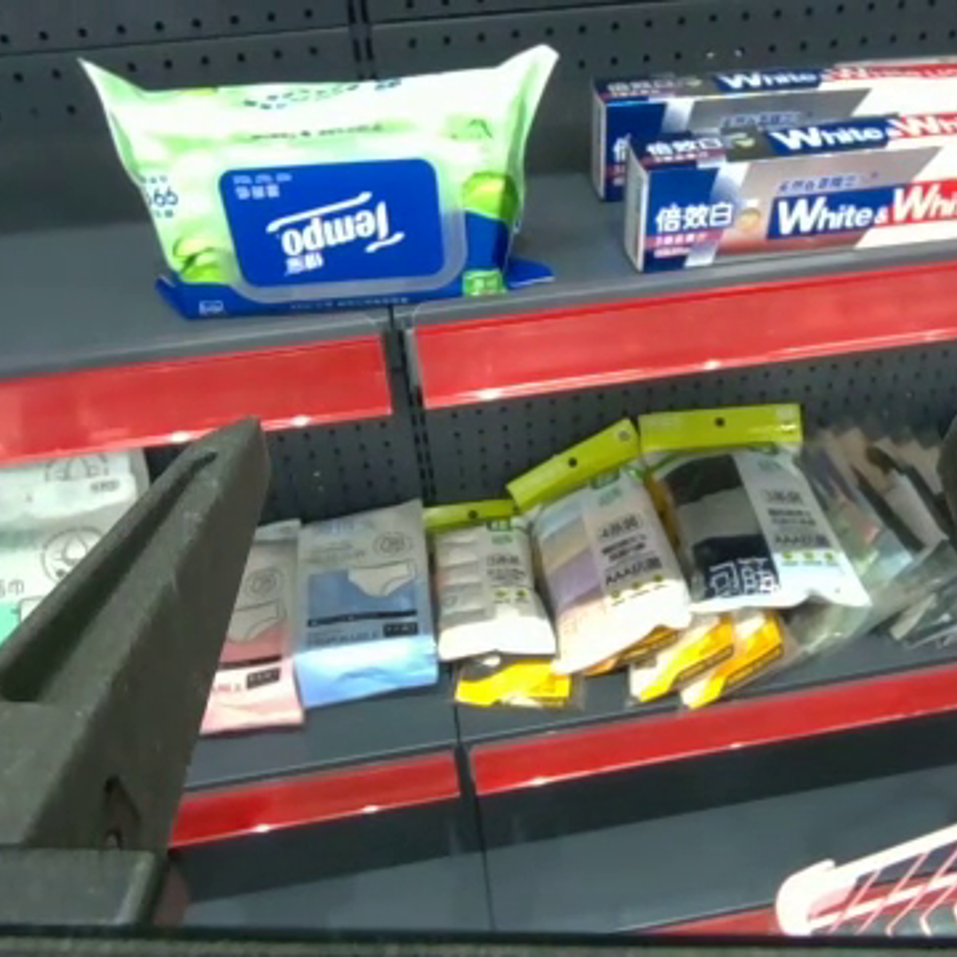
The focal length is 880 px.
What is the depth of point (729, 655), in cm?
70.8
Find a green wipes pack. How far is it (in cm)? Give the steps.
Position in the image: (330, 190)
Endpoints: (142, 191), (521, 175)
Size in the image = √((521 − 142)² + (191 − 175)²) = 379 px
Real size ≈ 17.1 cm
Depth = focal length × real size ÷ size in the image = 880 × 17.1 ÷ 379 = 39.7 cm
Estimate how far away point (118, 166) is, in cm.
58.2
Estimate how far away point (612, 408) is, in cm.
85.3
